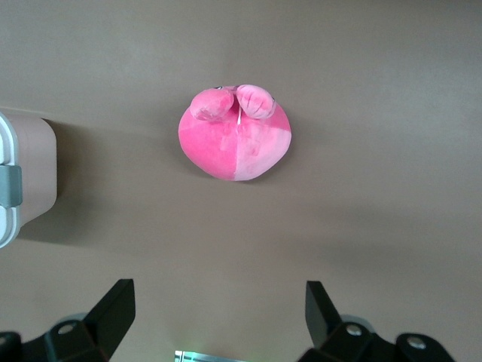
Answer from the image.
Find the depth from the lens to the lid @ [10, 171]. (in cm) 43.4 cm.
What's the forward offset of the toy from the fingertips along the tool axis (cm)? 26.4 cm.
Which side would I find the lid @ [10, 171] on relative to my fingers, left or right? Left.
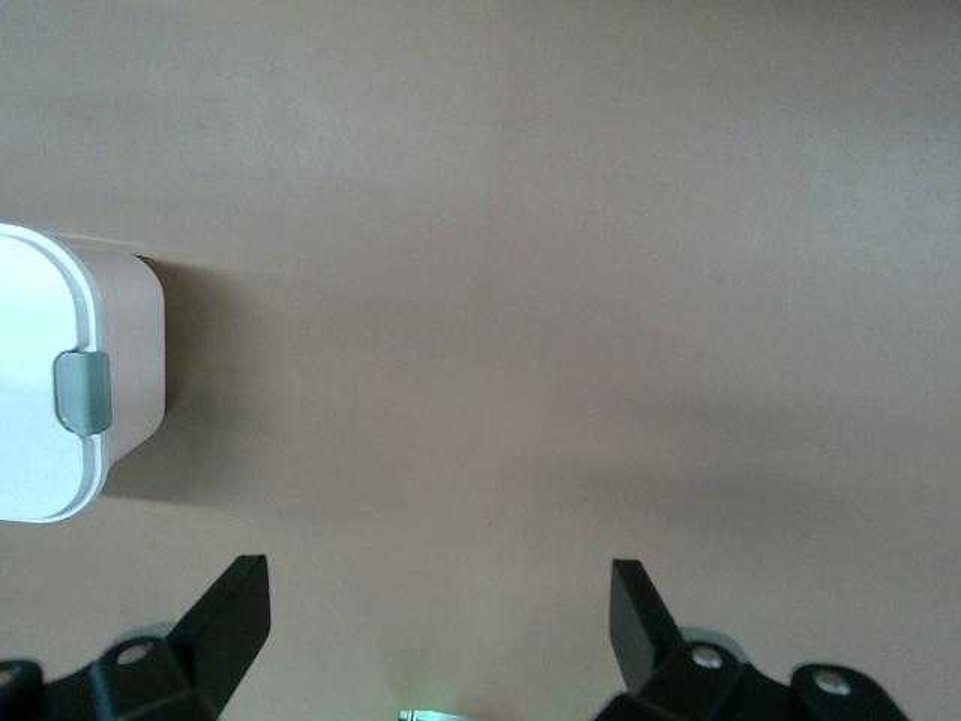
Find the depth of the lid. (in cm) 43.0 cm.
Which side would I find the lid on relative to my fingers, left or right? Left.
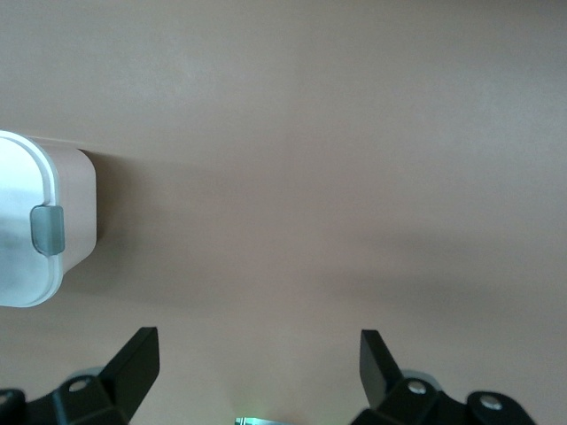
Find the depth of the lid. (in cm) 43.3 cm.
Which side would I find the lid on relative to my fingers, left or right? Left.
